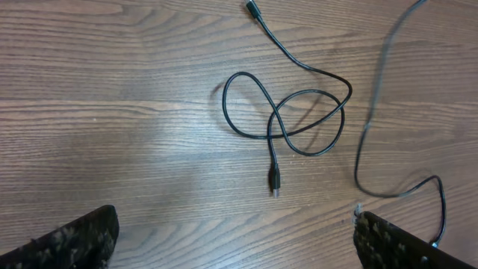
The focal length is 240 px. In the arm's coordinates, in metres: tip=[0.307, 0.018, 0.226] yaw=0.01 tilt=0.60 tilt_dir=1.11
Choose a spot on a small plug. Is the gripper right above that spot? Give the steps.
Small plug: pixel (274, 169)
Where the gripper would land: (185, 171)
Gap right in the image ≈ 0.126 m
Gap up in the image ≈ 0.002 m
Image right, in the arm's axes = (cos(yaw), sin(yaw)) = (cos(0.01), sin(0.01)) = (1.000, 0.010)
Image up, in the arm's axes = (-sin(yaw), cos(yaw)) = (-0.010, 1.000)
Move = gap right × image right + gap up × image up = 0.126 × (1.000, 0.010) + 0.002 × (-0.010, 1.000) = (0.126, 0.003) m
New position = tip + move = (0.307, 0.018) + (0.126, 0.003) = (0.433, 0.021) m
Distance to move = √(0.126² + 0.003²) = 0.126 m
Lined up (within 0.02 m)? 0.126 ≥ 0.02, so no
